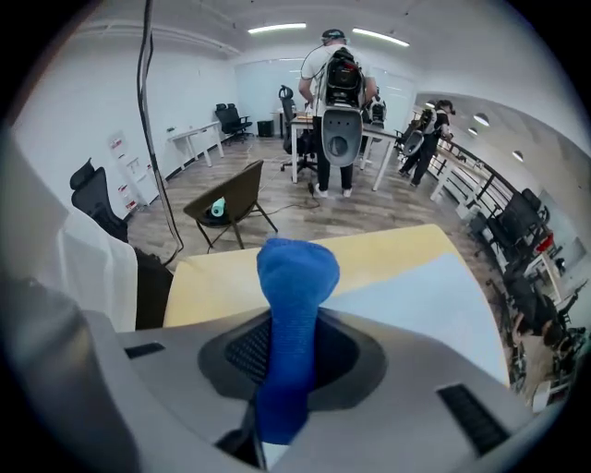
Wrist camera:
I need the depth offset of point column 295, row 204 relative to point column 341, row 231, please.
0.23 m.
Identify the one closer to the camera: point column 206, row 230 or point column 260, row 116.
Point column 206, row 230.
I need to know: is point column 404, row 242 over 0.35 m from the camera? (yes/no)
No.
How far away does point column 416, row 199 sit from the point where this was shot?
1.74 m.
Give an estimate of the distance between point column 206, row 230 and point column 295, row 204.
0.98 m.
distance point column 260, row 116 and point column 232, row 261
5.40 m.
Depth estimate for point column 232, row 261, please.
0.22 m.
